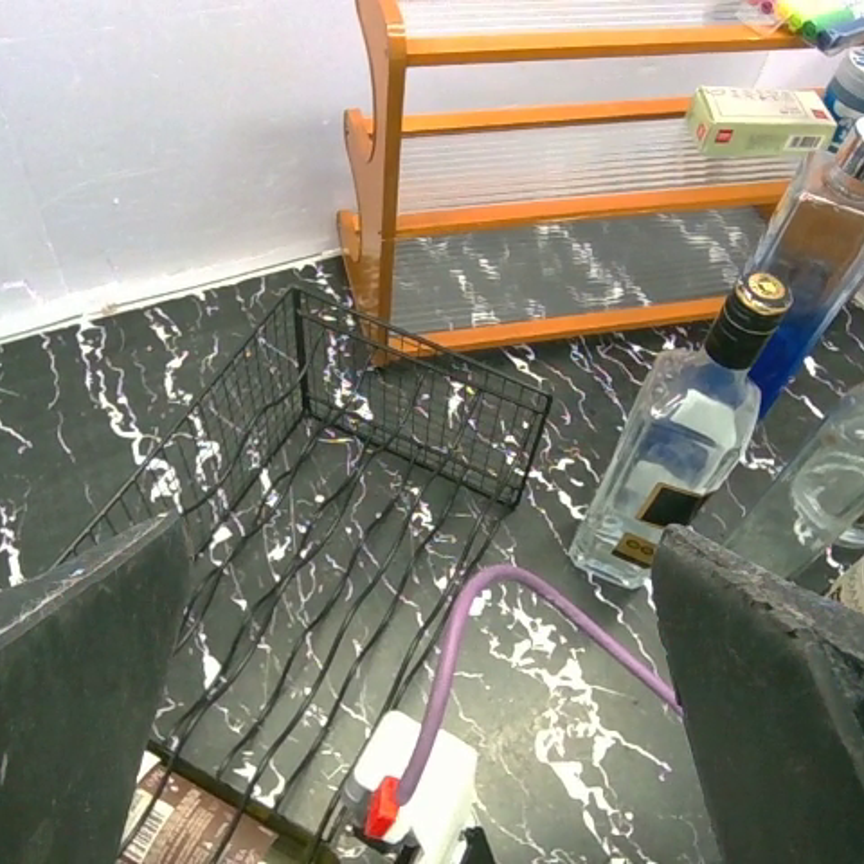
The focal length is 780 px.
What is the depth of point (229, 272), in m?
0.747
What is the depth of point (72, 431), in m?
0.632
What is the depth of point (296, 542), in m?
0.592
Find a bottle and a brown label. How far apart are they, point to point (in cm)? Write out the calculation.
Bottle: at (693, 413), depth ≈ 43.3 cm
Brown label: at (180, 809), depth ≈ 40.8 cm
Gap across the image ≈ 34.9 cm
Depth gap = 43.3 - 40.8 = 2.5 cm
Distance = √(gap across the image² + depth gap²) = √(34.9² + 2.5²) = 35.0 cm
